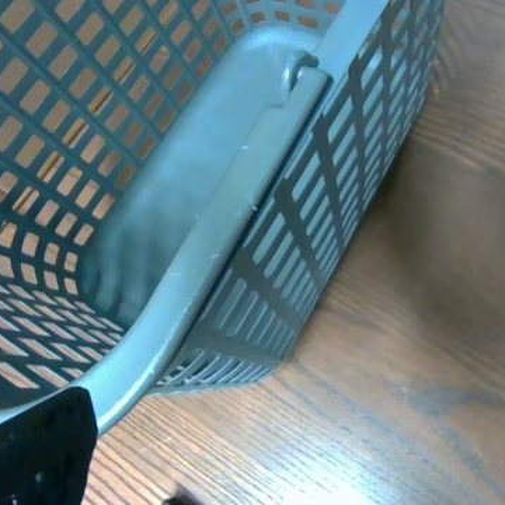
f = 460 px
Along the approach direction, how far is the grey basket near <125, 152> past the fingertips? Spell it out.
thirty-seven centimetres
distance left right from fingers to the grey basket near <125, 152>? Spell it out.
eighteen centimetres to the left
